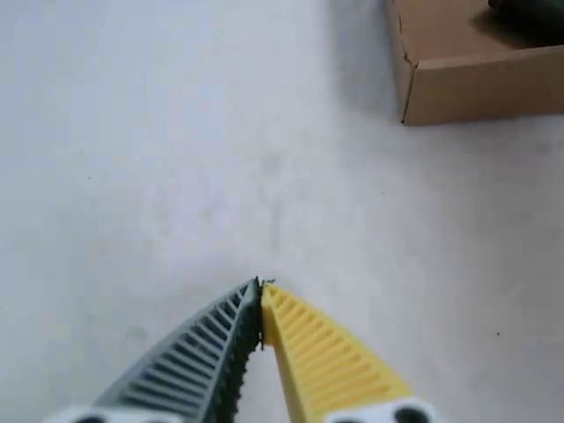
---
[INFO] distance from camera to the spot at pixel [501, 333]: 15 cm
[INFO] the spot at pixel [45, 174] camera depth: 21 cm
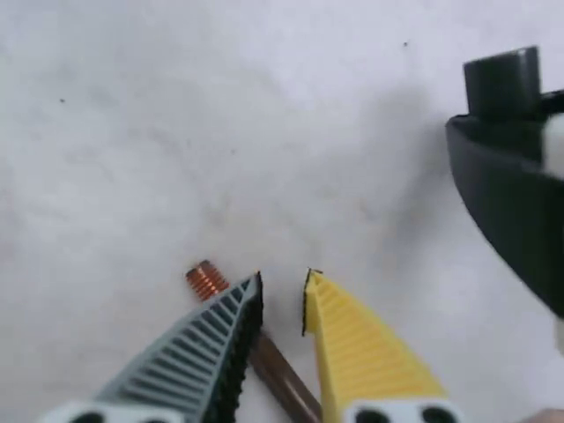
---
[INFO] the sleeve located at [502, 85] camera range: 11 cm
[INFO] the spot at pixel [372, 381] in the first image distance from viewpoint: 9 cm
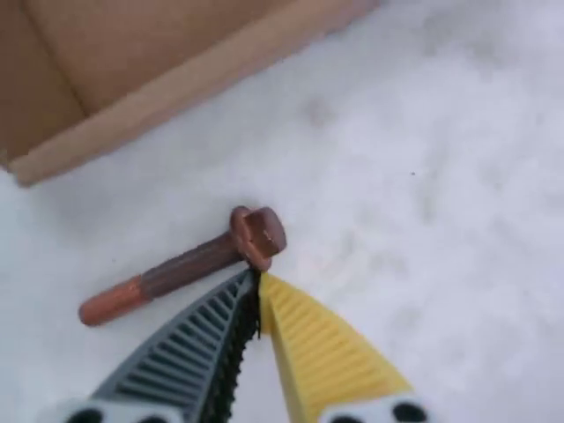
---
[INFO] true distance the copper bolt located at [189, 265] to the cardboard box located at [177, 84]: 6 cm
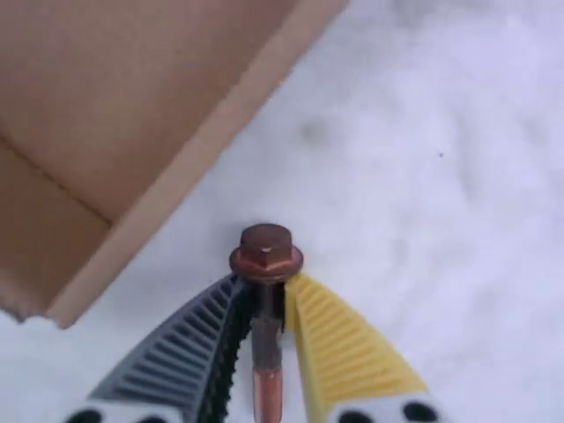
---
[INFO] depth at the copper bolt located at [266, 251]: 11 cm
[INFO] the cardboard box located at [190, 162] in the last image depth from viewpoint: 8 cm
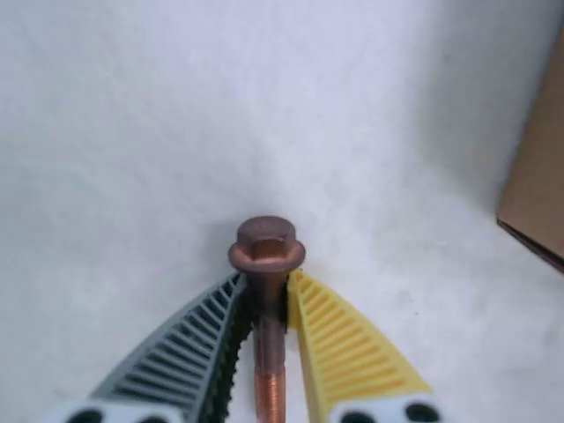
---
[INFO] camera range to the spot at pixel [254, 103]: 12 cm
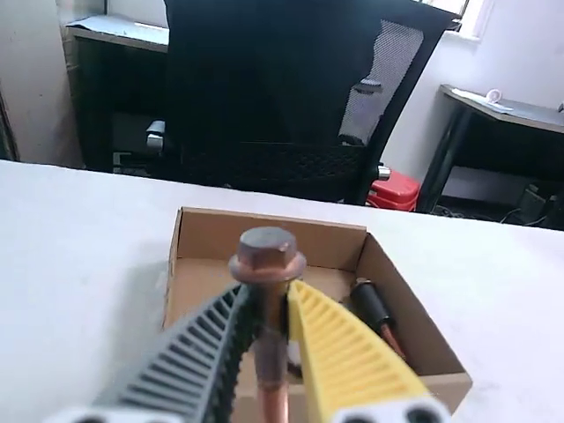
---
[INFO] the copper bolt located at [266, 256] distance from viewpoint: 11 cm
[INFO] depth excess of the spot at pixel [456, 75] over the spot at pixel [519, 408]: 146 cm
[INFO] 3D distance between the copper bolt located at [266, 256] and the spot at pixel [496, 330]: 29 cm
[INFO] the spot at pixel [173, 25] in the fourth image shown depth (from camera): 10 cm
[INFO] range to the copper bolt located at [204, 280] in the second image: 14 cm
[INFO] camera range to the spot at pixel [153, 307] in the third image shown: 14 cm
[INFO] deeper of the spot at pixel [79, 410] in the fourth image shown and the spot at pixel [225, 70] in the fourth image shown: the spot at pixel [225, 70] in the fourth image shown
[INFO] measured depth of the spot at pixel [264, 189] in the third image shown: 13 cm
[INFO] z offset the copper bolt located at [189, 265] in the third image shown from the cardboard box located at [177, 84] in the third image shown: 5 cm
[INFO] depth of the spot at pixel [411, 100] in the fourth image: 11 cm
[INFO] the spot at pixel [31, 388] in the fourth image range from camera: 15 cm
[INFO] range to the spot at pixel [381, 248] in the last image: 31 cm
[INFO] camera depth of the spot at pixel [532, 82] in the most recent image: 175 cm
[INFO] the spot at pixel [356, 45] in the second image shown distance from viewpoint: 15 cm
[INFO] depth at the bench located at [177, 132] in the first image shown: 21 cm
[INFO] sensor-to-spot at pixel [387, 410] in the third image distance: 8 cm
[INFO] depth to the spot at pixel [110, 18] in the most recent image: 145 cm
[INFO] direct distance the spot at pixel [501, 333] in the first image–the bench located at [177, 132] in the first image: 17 cm
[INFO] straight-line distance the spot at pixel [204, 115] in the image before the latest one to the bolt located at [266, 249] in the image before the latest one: 4 cm
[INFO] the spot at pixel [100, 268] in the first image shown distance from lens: 18 cm
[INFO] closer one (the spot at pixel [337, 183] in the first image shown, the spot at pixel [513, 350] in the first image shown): the spot at pixel [513, 350] in the first image shown
